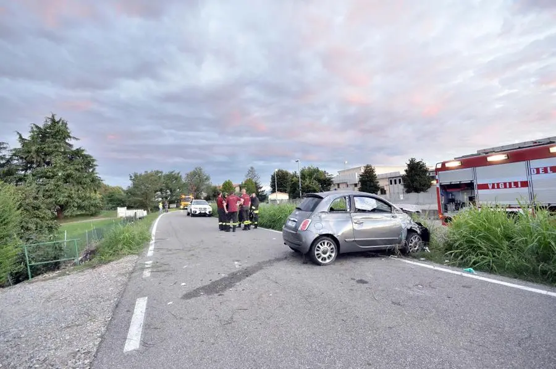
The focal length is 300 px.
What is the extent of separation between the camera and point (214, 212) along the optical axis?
30.3m

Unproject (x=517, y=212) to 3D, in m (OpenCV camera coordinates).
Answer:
(5.27, 0.60, 6.60)

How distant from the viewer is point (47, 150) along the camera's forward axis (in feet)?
149

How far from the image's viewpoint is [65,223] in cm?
4222

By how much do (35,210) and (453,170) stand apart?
16742 millimetres

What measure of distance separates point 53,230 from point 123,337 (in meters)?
12.2

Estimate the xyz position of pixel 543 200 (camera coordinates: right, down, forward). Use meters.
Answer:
(7.46, 0.46, 8.44)

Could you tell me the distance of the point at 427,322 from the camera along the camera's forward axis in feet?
11.9

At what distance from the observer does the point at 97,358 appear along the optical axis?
3064mm

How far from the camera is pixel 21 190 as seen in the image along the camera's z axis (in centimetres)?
1254

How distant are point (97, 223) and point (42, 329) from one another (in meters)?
37.5

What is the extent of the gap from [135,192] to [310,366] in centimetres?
6341

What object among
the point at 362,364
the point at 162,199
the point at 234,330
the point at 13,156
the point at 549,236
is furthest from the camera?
the point at 162,199

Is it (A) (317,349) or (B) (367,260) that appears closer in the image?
(A) (317,349)

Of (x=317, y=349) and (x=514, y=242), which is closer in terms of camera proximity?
(x=317, y=349)

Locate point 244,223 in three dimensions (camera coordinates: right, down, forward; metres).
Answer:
(-1.59, 1.86, 14.46)

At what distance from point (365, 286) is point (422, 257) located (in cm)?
269

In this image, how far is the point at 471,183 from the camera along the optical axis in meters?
10.6

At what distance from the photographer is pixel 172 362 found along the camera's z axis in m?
2.91

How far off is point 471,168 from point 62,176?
171 feet

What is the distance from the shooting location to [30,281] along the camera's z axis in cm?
700

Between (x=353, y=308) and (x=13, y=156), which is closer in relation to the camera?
(x=353, y=308)

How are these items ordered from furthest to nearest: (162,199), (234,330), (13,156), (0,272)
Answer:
(162,199), (13,156), (0,272), (234,330)
